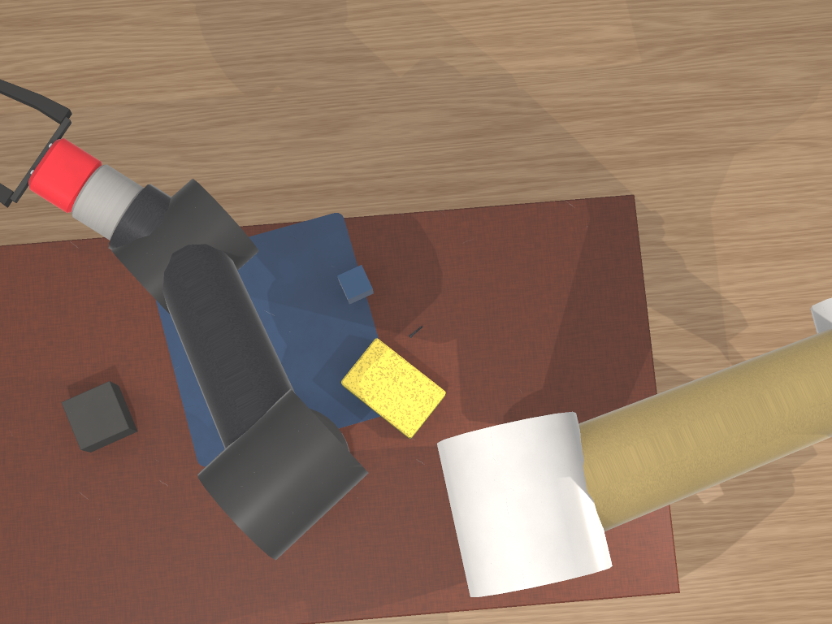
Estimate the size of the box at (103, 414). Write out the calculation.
Physical span ~ 7.0 cm
Endpoints: (71, 428), (126, 405)
Span in the image = sqrt((126 - 71)**2 + (428 - 405)**2) = 60 px
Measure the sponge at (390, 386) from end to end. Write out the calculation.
Physical span ~ 11.2 cm
Endpoints: (357, 360), (428, 416)
Span in the image = sqrt((428 - 357)**2 + (416 - 360)**2) = 90 px
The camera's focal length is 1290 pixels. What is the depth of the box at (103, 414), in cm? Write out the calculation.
Distance = focal length * physical span / span in the image = 1290 * 7.0 / 60 = 150.5 cm
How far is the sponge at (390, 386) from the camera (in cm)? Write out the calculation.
Distance = focal length * physical span / span in the image = 1290 * 11.2 / 90 = 160.5 cm
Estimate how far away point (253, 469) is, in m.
1.136
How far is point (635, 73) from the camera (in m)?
2.351
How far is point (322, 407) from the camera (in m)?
1.619
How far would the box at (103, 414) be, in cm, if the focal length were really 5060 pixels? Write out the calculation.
Distance = focal length * physical span / span in the image = 5060 * 7.0 / 60 = 590.3 cm
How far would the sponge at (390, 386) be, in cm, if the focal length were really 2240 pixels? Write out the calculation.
Distance = focal length * physical span / span in the image = 2240 * 11.2 / 90 = 278.8 cm
